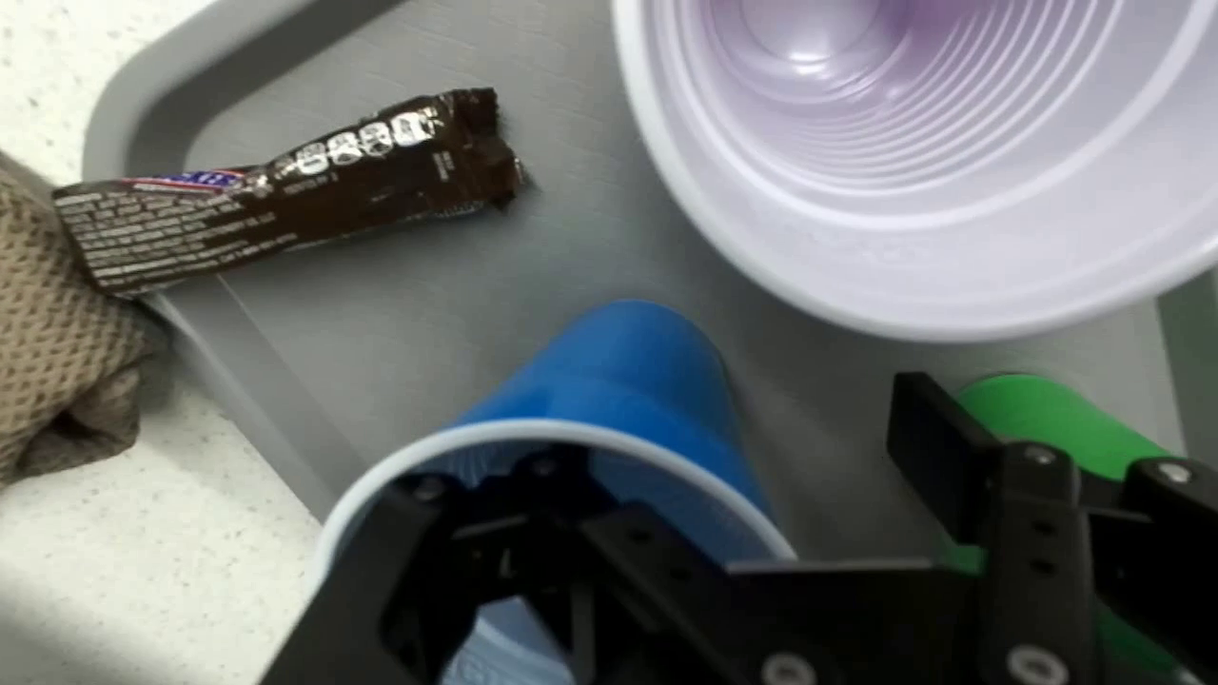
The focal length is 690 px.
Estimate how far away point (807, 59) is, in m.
0.19
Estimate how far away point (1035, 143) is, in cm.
12.3
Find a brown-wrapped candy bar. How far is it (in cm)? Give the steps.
Position in the image: (421, 163)
Opposite edges: (75, 245), (503, 141)
Span in pixels = sqrt((503 - 75)**2 + (245 - 141)**2) = 440 px
Physical span ~ 12.0 cm
Depth = focal length * physical span / span in pixels = 690 * 12.0 / 440 = 18.8 cm
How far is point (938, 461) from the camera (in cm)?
14.2
